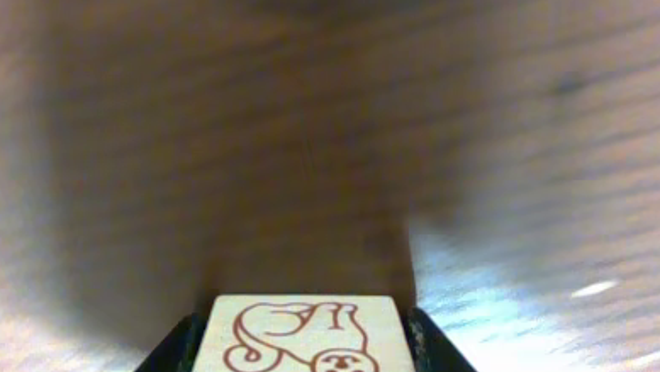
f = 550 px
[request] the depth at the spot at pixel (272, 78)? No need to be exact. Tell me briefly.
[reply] Estimated at 85 mm.
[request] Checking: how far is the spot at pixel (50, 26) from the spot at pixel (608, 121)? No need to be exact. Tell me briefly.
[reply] Approximately 89 mm.
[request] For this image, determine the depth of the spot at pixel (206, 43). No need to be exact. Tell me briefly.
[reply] That's 83 mm.
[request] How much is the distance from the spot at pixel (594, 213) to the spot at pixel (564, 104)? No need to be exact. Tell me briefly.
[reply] It comes to 19 mm.
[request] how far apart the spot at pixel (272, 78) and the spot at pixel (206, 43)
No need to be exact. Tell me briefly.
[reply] It comes to 12 mm.
